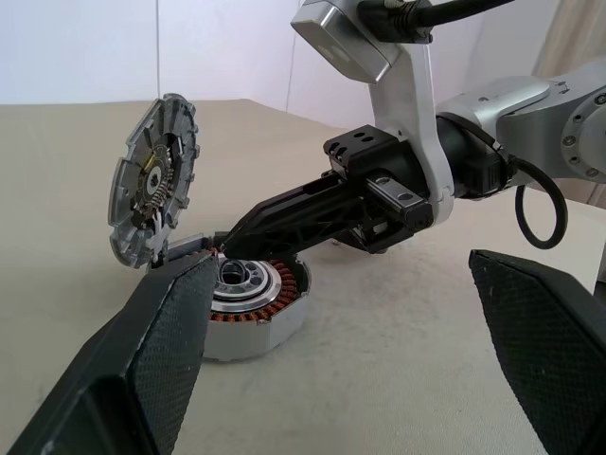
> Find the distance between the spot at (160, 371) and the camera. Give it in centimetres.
6.6 centimetres or so.
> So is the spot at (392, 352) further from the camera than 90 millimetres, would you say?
Yes
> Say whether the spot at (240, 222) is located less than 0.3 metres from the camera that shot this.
Yes
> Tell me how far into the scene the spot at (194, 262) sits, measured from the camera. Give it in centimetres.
Somewhere near 8.7 centimetres.
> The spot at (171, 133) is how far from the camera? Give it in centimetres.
It's 17.9 centimetres away.
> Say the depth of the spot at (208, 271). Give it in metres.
Its depth is about 0.094 metres.
